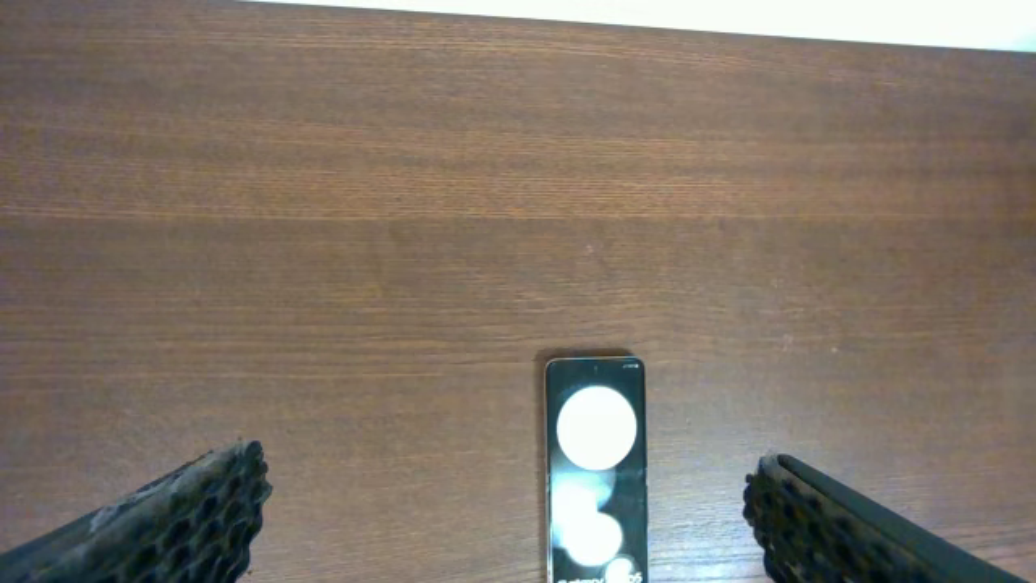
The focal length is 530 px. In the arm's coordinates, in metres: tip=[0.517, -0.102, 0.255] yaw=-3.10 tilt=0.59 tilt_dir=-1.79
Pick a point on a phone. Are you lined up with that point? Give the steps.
Phone: at (594, 386)
Spot straight below the gripper: (449, 385)
Error right in the picture ≈ 0.100 m
Error up in the picture ≈ 0.001 m
Picture right, in the arm's axes = (cos(yaw), sin(yaw)) = (cos(-3.10), sin(-3.10)) = (-0.999, -0.042)
Picture up, in the arm's axes = (-sin(yaw), cos(yaw)) = (0.042, -0.999)
Move = error right · picture right + error up · picture up = 0.100 · (-0.999, -0.042) + 0.001 · (0.042, -0.999) = (-0.100, -0.005) m
Goal = tip + move = (0.517, -0.102) + (-0.100, -0.005) = (0.417, -0.107) m
Distance to move = √((-0.100)² + (-0.005)²) = 0.100 m
Lined up (within 0.02 m)? 0.100 ≥ 0.02, so no
